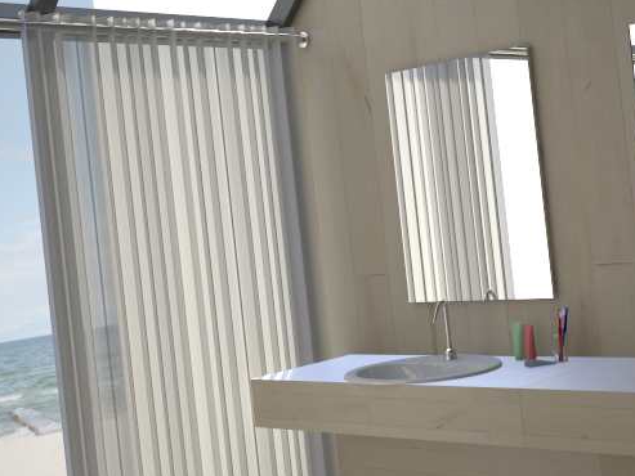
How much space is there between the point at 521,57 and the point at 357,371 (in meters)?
1.23

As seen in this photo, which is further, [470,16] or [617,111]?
[470,16]

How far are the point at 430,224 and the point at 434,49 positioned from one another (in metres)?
0.64

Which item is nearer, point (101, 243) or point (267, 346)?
point (101, 243)

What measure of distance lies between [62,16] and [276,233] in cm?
115

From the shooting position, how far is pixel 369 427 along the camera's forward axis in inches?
150

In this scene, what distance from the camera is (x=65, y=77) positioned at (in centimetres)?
382

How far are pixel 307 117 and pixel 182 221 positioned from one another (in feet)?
2.59

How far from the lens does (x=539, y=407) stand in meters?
3.31

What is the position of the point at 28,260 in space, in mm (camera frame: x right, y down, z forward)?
(-3456, 263, 14056)

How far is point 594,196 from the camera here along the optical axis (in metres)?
3.71

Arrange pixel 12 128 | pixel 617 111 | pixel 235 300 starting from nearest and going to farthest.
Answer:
pixel 617 111, pixel 235 300, pixel 12 128

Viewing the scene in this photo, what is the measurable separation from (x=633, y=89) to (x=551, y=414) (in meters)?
1.08

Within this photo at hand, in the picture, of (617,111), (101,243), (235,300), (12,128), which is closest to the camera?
(617,111)

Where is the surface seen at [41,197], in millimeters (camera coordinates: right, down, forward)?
(-881, -132, 3739)

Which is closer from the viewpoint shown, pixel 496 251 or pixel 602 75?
pixel 602 75

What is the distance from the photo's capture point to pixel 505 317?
4.02 metres

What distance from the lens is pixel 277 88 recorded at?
4502mm

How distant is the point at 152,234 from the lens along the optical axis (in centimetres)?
406

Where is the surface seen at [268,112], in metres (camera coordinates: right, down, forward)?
(-0.19, -0.49, 4.46)

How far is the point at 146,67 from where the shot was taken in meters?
4.10

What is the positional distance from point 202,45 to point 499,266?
136 cm

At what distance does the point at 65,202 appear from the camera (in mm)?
3840
